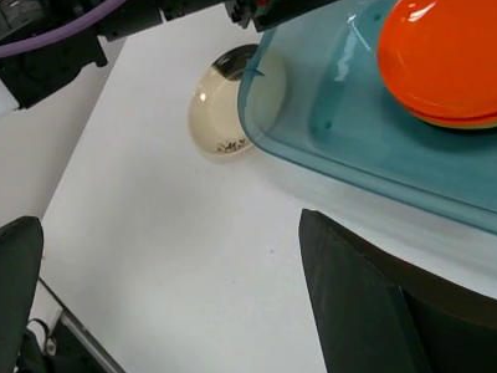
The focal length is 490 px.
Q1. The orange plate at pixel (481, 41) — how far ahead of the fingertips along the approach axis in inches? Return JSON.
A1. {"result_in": 9.7}

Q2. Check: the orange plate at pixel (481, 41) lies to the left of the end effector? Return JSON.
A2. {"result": false}

